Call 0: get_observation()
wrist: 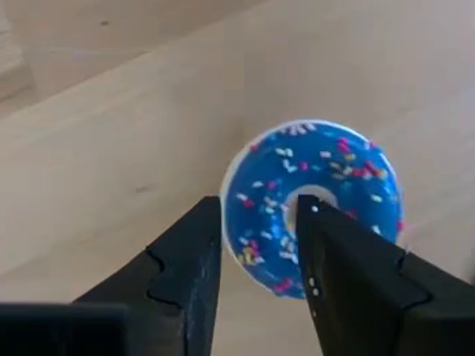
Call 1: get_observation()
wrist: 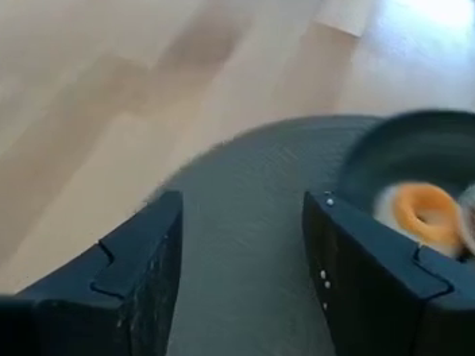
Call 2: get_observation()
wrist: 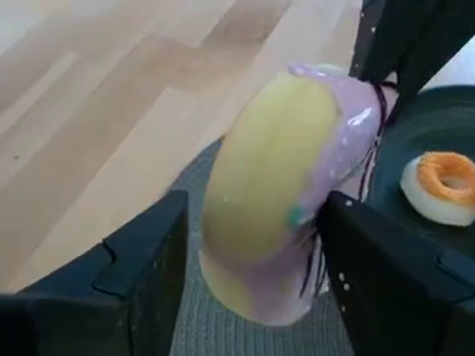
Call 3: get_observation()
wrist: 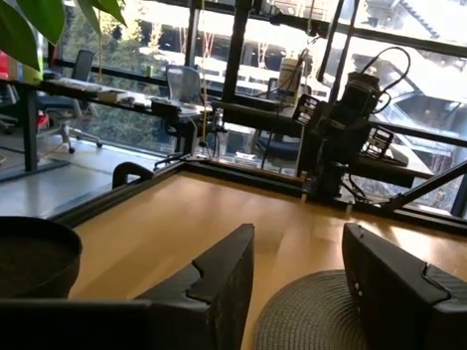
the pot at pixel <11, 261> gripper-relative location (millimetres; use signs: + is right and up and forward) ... (-209, -83, +110)
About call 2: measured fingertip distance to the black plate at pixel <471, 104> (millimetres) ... 272
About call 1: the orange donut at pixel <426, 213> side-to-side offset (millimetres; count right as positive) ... +119
